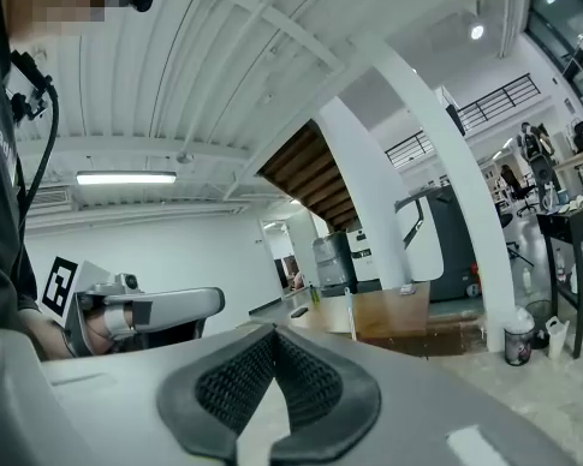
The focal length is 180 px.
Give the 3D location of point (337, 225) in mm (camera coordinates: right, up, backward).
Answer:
(1001, 173, -3937)

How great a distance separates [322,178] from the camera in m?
3.021

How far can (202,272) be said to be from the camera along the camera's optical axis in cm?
316.1

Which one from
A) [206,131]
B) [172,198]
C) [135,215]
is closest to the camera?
[206,131]

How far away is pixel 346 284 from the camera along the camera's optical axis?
9.265 feet

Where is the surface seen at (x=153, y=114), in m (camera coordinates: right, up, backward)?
(-1.374, 1.217, -1.350)

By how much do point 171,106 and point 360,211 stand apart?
2171mm

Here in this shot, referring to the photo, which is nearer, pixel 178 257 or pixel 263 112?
pixel 263 112

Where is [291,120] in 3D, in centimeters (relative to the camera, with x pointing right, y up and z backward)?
(1.6, 129.8, -191.2)

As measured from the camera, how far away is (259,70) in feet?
4.511

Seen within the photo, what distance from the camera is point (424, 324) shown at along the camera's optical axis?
23.35 inches

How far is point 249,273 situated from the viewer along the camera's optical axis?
379.1 cm

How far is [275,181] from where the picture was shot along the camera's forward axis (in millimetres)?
3149

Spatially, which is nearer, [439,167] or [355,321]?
[355,321]

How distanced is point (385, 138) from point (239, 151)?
6.334 m

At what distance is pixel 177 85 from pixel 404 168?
23.183 ft

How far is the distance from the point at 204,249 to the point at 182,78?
2.871m

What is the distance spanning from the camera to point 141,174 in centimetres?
163.1

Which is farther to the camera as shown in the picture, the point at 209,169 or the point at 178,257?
the point at 178,257

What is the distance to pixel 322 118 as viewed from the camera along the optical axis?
186.1 cm

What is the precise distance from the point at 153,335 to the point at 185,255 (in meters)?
3.464

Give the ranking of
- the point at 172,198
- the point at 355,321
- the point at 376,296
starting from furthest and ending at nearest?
1. the point at 172,198
2. the point at 376,296
3. the point at 355,321

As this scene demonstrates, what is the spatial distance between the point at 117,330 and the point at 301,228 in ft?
14.668
